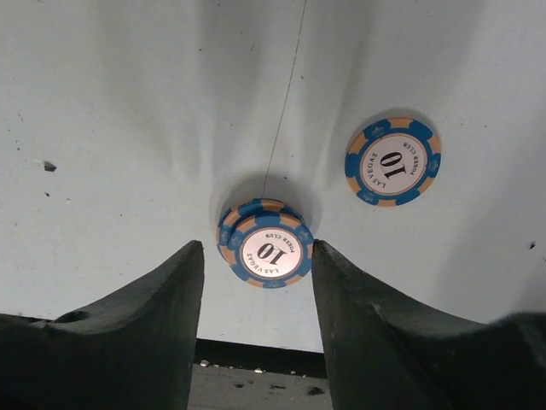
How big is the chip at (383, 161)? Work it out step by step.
Real size ≈ 4.0 cm
Endpoints: (345, 161), (440, 161)
Apparent size = 440 - 345 = 95 px
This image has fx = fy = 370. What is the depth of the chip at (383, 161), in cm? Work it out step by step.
Depth = focal length · real size / apparent size = 370 · 4.0 / 95 = 15.6 cm
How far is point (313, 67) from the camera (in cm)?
14.0
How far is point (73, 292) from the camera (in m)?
0.193
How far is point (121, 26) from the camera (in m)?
0.134
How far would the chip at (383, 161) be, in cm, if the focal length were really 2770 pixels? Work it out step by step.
Depth = focal length · real size / apparent size = 2770 · 4.0 / 95 = 116.6 cm
